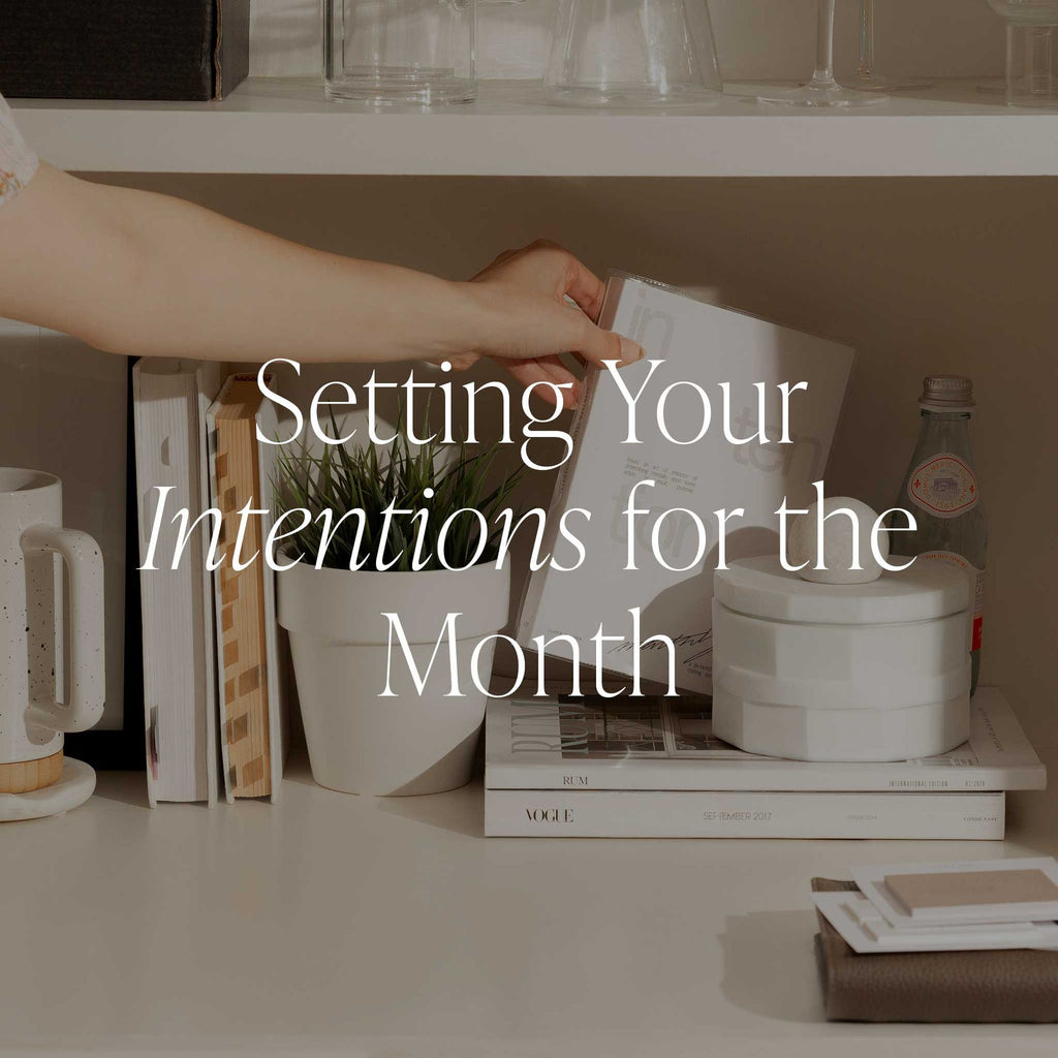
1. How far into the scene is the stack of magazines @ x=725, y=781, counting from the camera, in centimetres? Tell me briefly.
Depth: 116.8 centimetres.
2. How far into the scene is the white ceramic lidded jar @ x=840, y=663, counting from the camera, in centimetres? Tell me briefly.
Depth: 115.7 centimetres.
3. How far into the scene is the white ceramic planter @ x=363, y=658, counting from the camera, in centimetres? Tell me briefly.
Depth: 119.9 centimetres.
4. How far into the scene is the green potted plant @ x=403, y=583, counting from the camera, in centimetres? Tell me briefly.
Depth: 118.2 centimetres.
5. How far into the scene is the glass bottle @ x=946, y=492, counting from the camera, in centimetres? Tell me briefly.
Depth: 125.0 centimetres.
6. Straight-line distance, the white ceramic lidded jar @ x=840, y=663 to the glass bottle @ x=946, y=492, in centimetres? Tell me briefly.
roughly 15.1 centimetres
